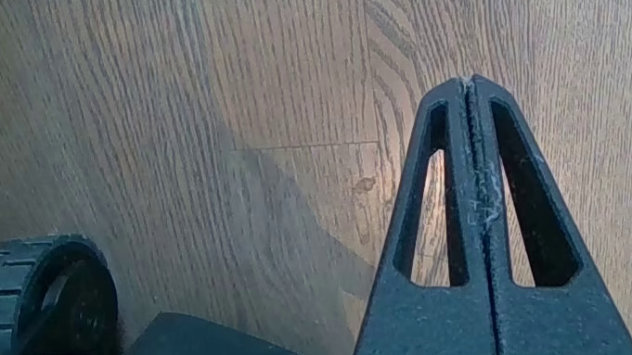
Range to pixel (335, 161)? 49.9 cm
Say which is nearer to the lens: pixel (384, 28) or pixel (183, 326). pixel (384, 28)
Along the viewing direction, how far away is pixel (297, 40)? 45.5 cm
Can you estimate how far pixel (335, 161) is from pixel (183, 326)? 19.7 cm
Looking at this photo, what's the depth of pixel (604, 249)? 49.1 cm
please estimate depth for pixel (275, 205) 52.9 cm
